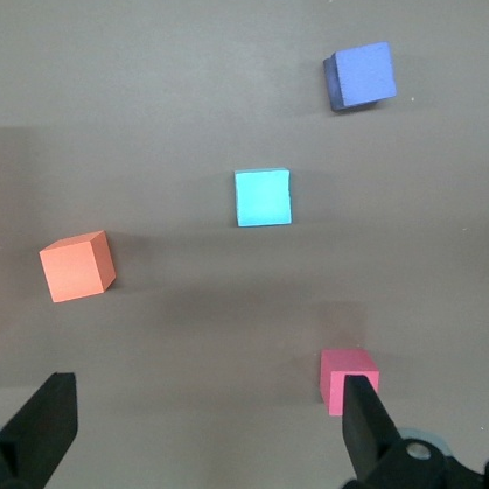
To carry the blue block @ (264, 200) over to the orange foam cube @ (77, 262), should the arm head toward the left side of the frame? Yes.
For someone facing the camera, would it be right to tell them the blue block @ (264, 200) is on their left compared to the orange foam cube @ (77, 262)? Yes.
